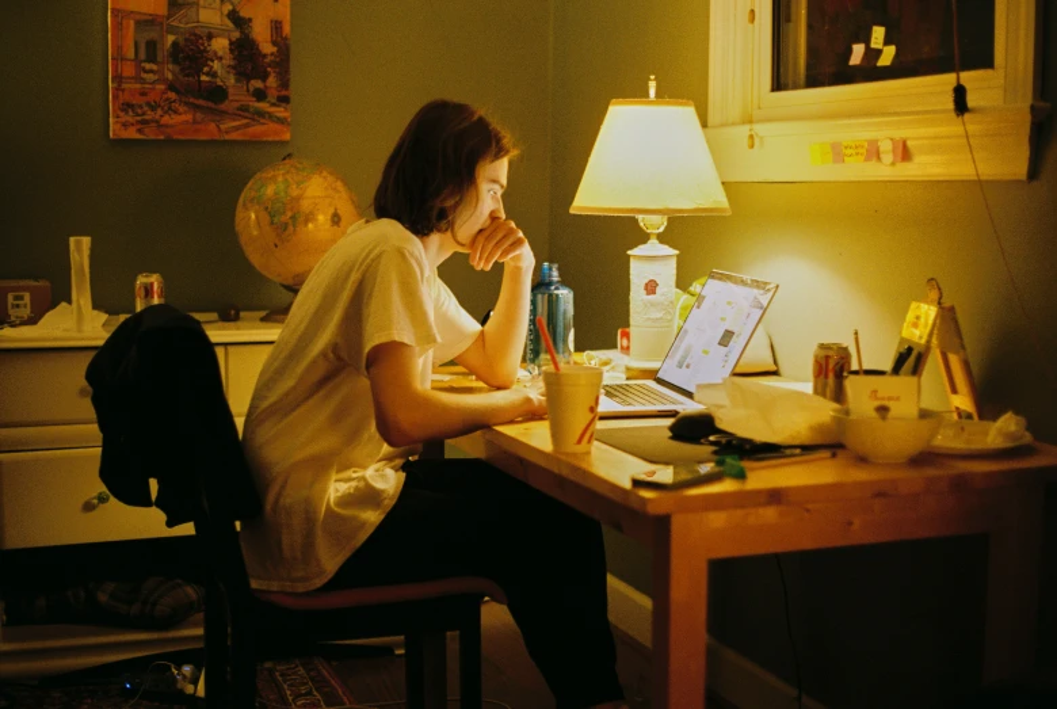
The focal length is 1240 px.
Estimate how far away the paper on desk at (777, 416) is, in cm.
186.2
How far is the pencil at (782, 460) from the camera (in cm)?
177.5
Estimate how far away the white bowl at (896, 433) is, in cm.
174.1
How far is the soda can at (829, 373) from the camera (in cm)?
204.1
